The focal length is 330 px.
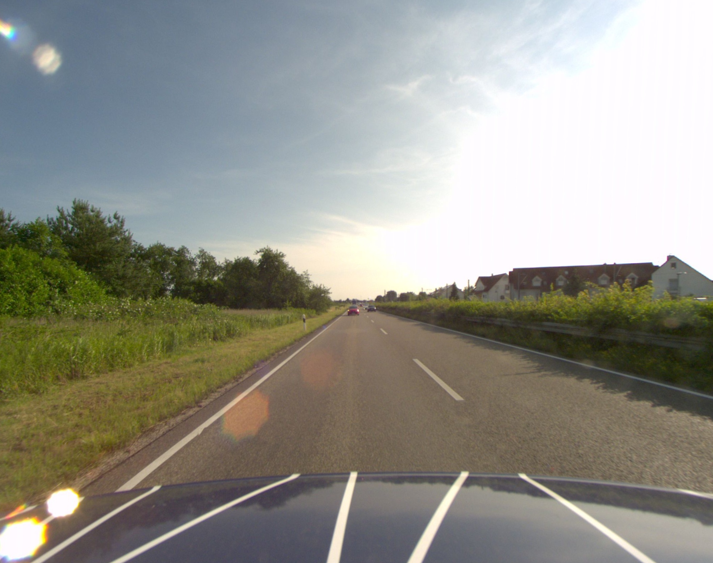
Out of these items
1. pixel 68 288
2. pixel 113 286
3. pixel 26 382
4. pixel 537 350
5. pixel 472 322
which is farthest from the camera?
pixel 113 286

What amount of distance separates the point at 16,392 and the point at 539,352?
13155 mm

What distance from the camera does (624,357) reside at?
23.6 feet

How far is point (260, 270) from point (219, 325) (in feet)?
123

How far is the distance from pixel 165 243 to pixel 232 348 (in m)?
54.9

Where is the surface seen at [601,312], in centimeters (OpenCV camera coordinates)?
(669, 87, 897)

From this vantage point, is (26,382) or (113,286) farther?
(113,286)

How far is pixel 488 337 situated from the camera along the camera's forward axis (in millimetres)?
13927

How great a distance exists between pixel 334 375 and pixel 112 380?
20.8 feet

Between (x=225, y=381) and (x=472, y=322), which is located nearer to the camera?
(x=225, y=381)

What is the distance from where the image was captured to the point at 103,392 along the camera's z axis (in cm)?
676

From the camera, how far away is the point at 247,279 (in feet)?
178

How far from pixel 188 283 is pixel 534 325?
5588 centimetres

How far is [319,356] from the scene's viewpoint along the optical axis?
10.6 m

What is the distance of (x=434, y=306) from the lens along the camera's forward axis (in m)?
28.7

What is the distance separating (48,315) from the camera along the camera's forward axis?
676 inches

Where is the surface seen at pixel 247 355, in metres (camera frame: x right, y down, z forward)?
(-3.74, 2.55, 10.98)

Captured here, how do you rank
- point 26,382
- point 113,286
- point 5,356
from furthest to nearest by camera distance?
point 113,286 > point 5,356 > point 26,382

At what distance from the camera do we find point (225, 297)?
55656 mm

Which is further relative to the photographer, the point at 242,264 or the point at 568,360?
the point at 242,264

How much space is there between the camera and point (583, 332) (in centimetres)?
899

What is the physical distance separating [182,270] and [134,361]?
166 ft

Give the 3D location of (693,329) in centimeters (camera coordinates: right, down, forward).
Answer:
(624, 90, 607)
